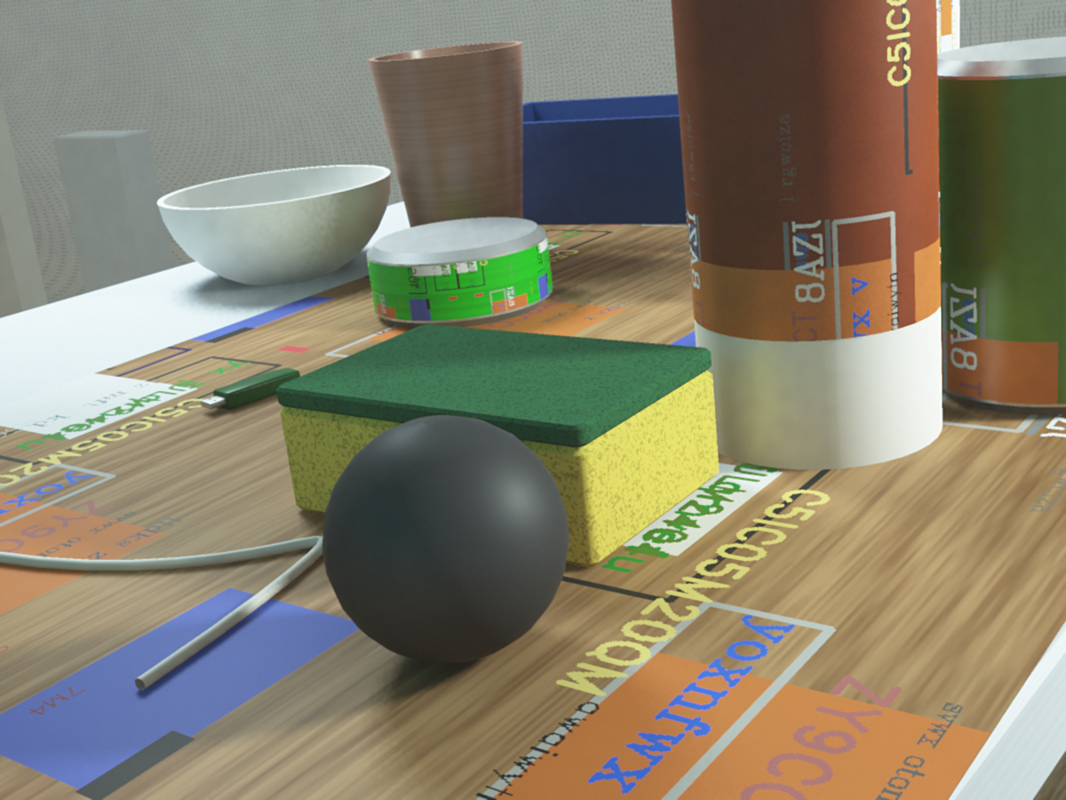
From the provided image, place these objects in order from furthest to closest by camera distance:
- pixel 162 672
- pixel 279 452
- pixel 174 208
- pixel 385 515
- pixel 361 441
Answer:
1. pixel 174 208
2. pixel 279 452
3. pixel 361 441
4. pixel 162 672
5. pixel 385 515

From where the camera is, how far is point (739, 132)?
0.380m

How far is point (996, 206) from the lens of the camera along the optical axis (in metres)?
0.409

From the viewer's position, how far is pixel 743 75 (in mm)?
374

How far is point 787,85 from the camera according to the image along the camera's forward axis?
0.369 meters

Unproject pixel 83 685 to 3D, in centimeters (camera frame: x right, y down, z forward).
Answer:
(-10.7, 6.8, 32.3)

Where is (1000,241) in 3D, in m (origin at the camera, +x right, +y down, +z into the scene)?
(0.142, -0.048, 0.411)

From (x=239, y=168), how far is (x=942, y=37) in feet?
10.899

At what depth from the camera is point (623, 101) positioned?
0.883m

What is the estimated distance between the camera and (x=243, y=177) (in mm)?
802

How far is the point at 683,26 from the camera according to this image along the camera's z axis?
1.272 feet

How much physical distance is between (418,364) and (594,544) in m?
0.091

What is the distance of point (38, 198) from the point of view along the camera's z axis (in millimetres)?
3943

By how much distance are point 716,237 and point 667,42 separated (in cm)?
289.6

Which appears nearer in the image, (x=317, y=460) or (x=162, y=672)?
(x=162, y=672)

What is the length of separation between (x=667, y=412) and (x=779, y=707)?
112mm

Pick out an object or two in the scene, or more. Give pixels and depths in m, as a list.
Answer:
- ball (445, 539): 0.284 m
- cup (455, 129): 0.686 m

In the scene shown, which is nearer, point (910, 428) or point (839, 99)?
point (839, 99)
